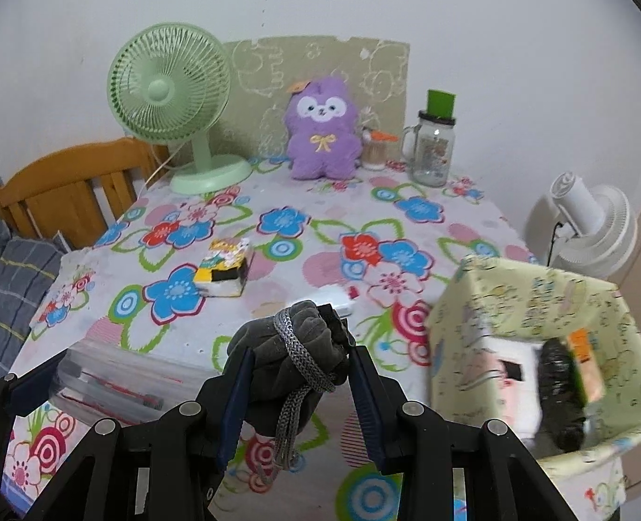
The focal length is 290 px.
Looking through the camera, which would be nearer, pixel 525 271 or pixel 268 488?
pixel 268 488

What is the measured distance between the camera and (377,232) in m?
0.39

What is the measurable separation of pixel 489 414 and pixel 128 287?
0.37 metres

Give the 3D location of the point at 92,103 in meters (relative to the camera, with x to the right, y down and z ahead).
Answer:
(-0.579, -0.429, 0.495)

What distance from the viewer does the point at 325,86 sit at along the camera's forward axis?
0.51 m

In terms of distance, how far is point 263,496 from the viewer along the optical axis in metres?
0.14

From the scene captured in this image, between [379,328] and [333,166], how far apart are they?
33.6 cm

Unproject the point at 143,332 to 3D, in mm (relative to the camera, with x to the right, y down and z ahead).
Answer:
(-181, 72, 249)

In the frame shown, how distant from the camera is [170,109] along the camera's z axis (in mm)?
355

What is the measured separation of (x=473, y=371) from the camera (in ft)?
0.44

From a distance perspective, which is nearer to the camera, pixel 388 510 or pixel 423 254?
pixel 388 510

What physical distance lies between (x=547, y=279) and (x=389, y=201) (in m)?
0.31

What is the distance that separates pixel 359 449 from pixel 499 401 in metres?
0.11

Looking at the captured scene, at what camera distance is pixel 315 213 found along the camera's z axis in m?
0.42

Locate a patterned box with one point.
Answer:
(551, 296)

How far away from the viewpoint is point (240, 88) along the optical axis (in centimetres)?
53.3

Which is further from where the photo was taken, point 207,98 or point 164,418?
point 207,98

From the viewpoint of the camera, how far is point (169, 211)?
44.4 centimetres
